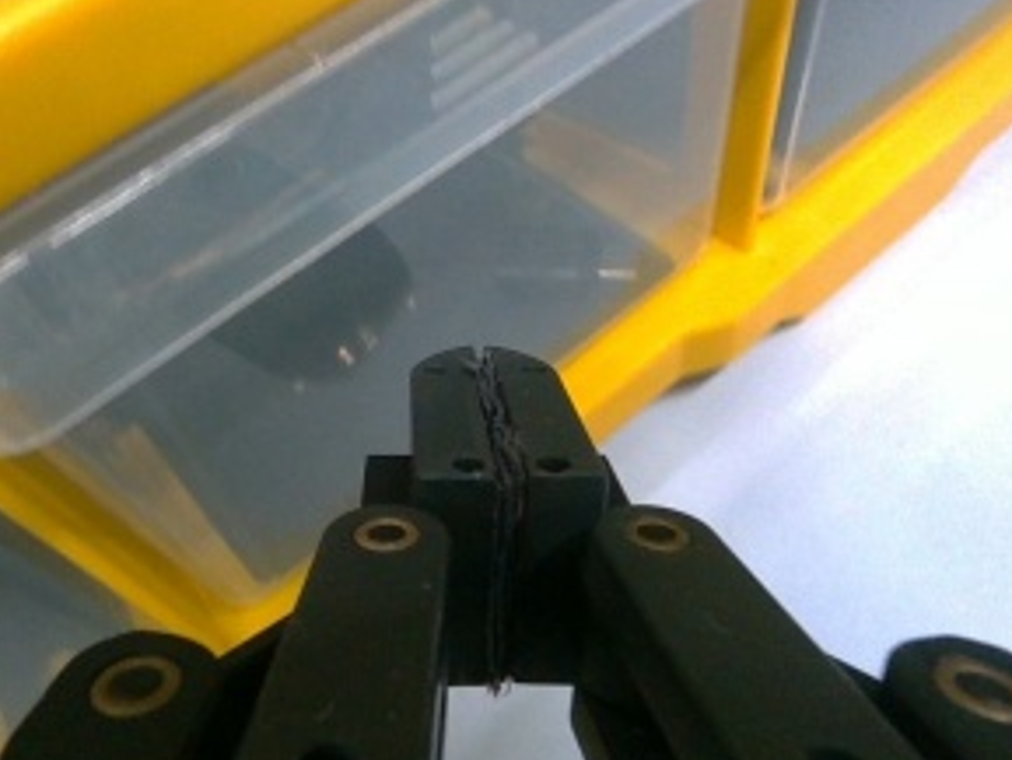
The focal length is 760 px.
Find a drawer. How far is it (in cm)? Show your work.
Pixel: (428, 239)
Edge pixels: (48, 454), (733, 39)
Apparent size = sqrt((733 - 48)**2 + (454 - 39)**2) = 801 px
Real size ~ 10.2 cm
Distance from the camera = focal length * real size / apparent size = 760 * 10.2 / 801 = 9.7 cm
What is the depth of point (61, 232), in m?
0.060
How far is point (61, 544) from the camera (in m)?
0.085
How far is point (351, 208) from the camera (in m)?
0.072
